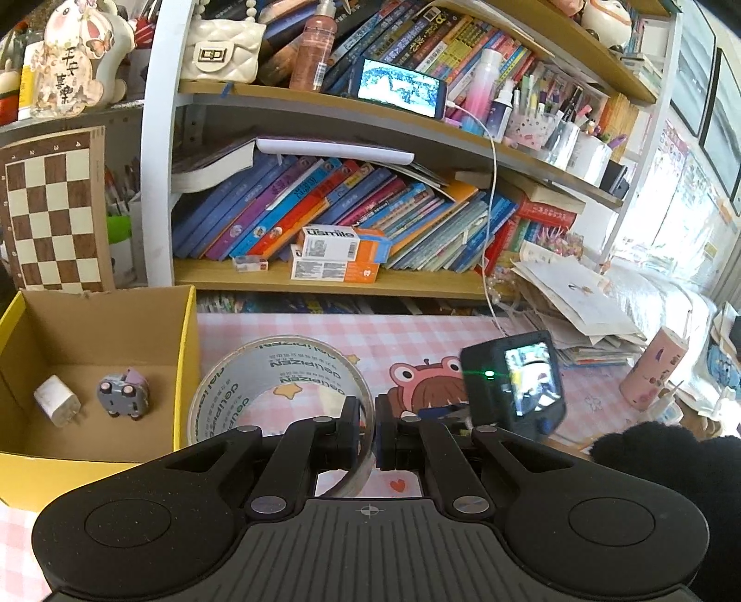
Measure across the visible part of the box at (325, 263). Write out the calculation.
True span ≈ 14.7 cm
Opposite edges: (291, 261), (379, 267)
Span in the image = √((379 − 291)² + (267 − 261)²) = 88 px
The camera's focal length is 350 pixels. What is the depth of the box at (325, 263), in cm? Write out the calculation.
Distance from the camera = focal length × true span ÷ span in the image = 350 × 14.7 ÷ 88 = 58.5 cm
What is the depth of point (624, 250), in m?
1.22
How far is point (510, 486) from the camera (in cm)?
6.6
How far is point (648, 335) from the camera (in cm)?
111.6
